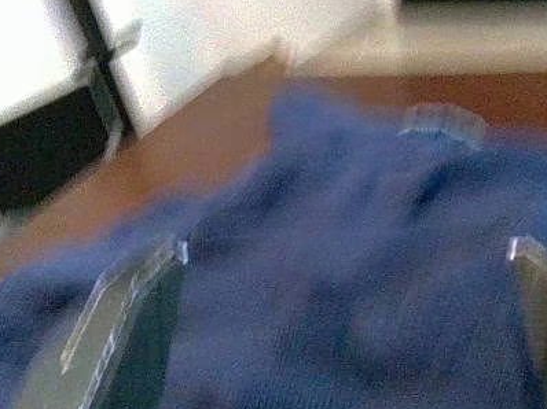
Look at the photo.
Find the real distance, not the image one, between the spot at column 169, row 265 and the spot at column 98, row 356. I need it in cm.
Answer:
Approx. 2.9 cm.
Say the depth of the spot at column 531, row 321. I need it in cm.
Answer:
Approx. 10.1 cm.
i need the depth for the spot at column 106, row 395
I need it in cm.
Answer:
Approx. 7.4 cm.
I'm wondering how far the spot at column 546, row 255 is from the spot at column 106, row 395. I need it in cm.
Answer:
Approx. 7.7 cm.
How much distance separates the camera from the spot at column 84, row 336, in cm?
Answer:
Approx. 8.1 cm.
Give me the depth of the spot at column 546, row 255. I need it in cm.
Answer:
Approx. 10.1 cm.
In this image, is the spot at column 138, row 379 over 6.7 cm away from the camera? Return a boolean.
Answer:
True
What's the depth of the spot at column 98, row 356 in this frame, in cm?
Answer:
Approx. 7.8 cm.
